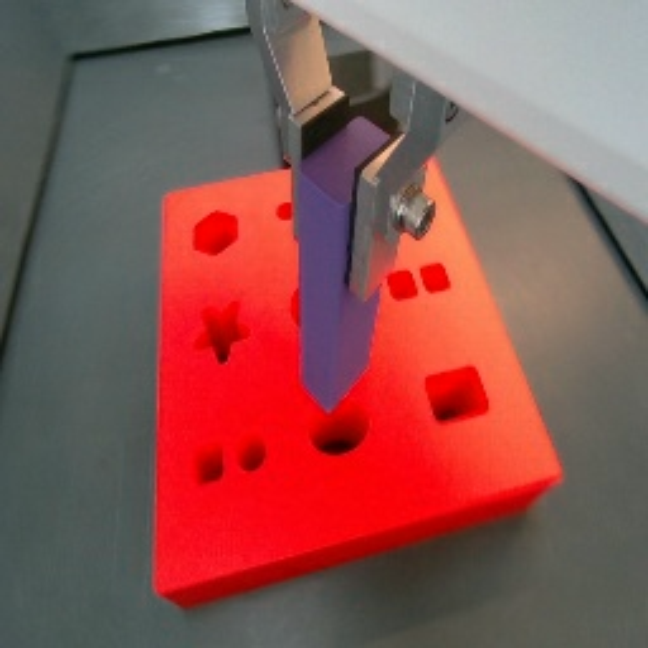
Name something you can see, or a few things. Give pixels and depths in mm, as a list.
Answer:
- red block [418, 482]: 223 mm

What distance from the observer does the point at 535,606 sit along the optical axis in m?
0.239

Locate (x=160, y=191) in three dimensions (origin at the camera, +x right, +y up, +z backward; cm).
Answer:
(-15.8, 10.3, -40.1)

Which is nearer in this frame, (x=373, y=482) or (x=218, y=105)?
(x=373, y=482)

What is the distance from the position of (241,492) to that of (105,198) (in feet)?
0.976

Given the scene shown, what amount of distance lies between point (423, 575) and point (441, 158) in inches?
12.11

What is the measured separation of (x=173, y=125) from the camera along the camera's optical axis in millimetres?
447

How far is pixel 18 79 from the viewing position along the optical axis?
0.424m

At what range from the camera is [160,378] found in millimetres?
253

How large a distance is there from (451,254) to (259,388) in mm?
159

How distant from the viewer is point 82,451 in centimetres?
28.5

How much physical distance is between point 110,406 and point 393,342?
0.215 m

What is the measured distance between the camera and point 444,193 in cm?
32.0

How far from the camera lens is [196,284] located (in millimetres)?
285

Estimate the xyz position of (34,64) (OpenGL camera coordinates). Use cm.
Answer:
(-32.4, 22.6, -45.1)

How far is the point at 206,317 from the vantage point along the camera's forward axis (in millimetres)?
278

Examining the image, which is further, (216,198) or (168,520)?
(216,198)

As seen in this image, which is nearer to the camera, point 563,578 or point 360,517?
point 360,517
